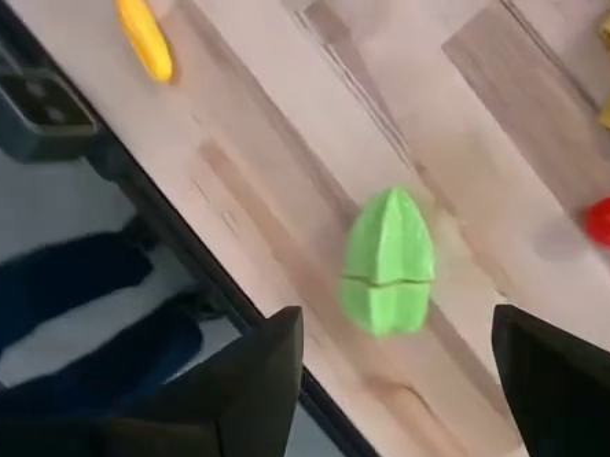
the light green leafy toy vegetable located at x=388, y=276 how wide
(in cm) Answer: 4.6 cm
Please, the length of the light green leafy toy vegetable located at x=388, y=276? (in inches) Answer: 3.1 in
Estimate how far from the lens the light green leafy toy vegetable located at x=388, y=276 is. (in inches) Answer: 8.8 in
